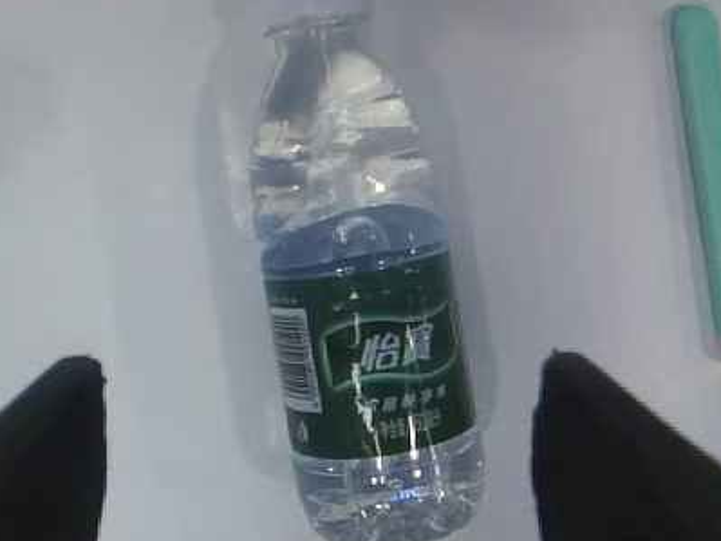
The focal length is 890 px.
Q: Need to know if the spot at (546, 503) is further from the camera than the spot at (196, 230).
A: Nope
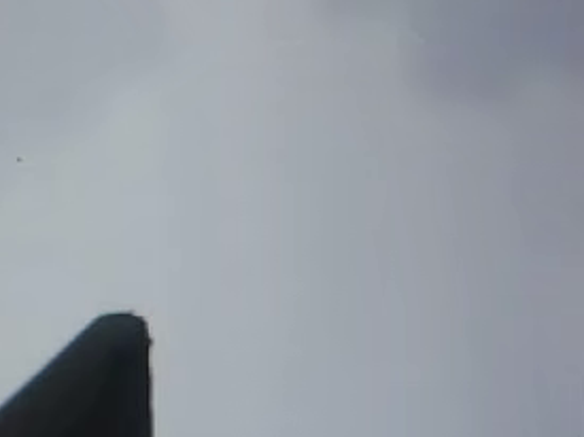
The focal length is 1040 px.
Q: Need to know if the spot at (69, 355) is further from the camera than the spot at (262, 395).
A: Nope
